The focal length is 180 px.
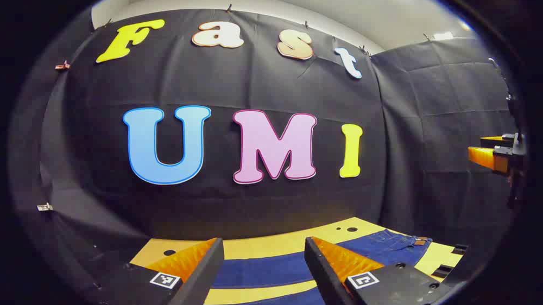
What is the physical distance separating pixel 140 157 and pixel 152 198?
0.20 metres

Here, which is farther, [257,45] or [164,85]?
[257,45]

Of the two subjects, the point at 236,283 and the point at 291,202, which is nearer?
the point at 236,283

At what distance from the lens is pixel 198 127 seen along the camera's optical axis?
0.61 meters

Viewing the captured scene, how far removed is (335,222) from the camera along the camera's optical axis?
0.84 metres

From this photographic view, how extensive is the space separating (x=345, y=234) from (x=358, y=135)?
0.60m

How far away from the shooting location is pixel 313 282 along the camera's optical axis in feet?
1.21

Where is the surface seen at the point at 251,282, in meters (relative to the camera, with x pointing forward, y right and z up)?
(0.389, -0.059, -0.453)

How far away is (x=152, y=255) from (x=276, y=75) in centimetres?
109.1

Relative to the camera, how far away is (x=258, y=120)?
2.275ft

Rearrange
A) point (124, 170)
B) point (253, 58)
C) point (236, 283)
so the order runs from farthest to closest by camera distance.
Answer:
point (253, 58) > point (124, 170) > point (236, 283)

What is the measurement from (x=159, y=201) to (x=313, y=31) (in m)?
1.45

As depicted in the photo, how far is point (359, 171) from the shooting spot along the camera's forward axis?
89.1 cm

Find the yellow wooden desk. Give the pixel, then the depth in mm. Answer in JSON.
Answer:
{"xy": [267, 247], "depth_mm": 642}

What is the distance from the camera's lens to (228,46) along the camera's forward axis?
2.197 ft

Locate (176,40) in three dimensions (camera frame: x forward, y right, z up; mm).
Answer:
(579, -454, 631)

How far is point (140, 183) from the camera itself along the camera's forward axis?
55.2cm

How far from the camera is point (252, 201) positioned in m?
0.69
